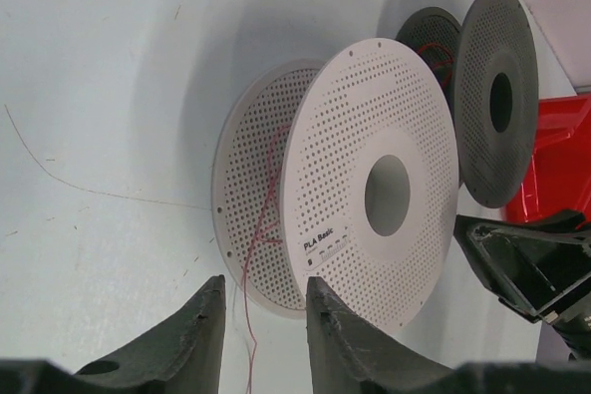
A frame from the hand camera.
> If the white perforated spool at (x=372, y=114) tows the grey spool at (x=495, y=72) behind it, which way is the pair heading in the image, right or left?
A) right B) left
B)
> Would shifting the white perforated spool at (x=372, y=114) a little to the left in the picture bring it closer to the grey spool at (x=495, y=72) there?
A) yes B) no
B)
